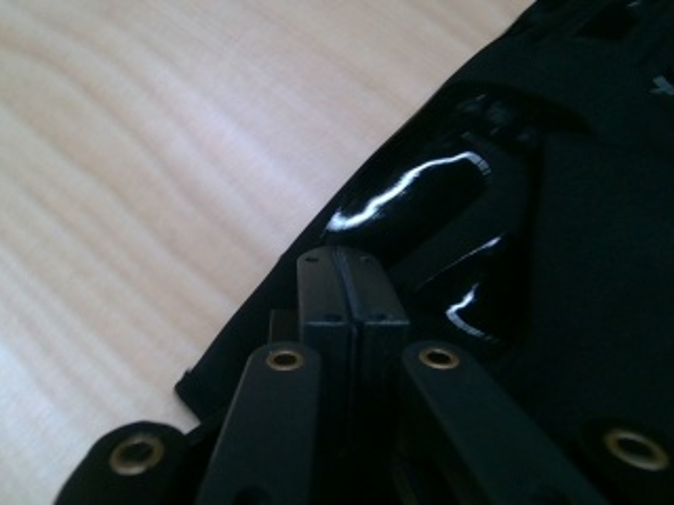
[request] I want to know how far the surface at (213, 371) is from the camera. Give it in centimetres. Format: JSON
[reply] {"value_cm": 9.6}
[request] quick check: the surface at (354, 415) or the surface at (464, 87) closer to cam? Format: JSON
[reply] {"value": "surface at (354, 415)"}
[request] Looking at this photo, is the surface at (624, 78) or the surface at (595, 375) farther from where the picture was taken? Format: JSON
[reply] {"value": "surface at (624, 78)"}
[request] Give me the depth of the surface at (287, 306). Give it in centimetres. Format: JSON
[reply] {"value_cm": 9.7}
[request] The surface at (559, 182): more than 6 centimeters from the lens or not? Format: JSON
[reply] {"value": true}
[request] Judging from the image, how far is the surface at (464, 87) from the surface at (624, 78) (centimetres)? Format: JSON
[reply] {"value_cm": 4.9}
